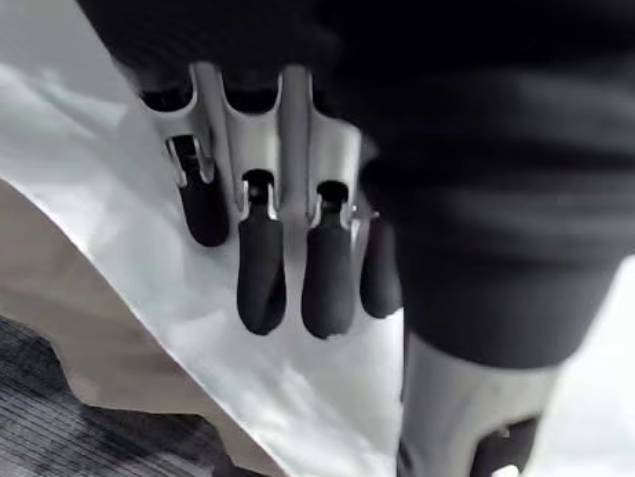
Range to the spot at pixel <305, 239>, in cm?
12.8

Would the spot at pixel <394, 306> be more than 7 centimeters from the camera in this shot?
yes

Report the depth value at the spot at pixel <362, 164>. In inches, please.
2.8

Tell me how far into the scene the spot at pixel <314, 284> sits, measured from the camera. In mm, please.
122

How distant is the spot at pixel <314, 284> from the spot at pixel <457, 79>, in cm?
7.9

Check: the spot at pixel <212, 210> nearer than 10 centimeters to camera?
no

